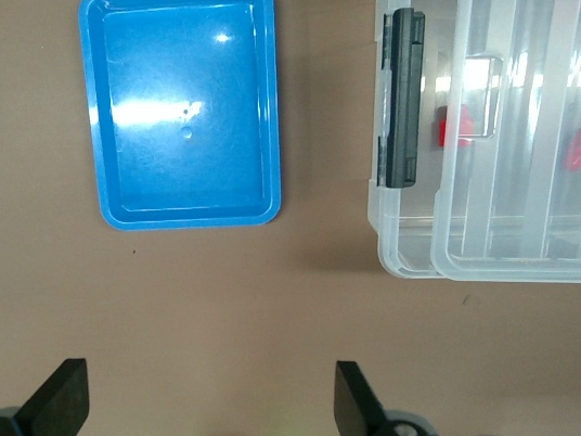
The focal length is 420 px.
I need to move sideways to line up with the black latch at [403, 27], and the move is 17.5 cm right.
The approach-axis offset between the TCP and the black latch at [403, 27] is 27.3 cm.
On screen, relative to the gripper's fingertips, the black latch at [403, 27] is higher.
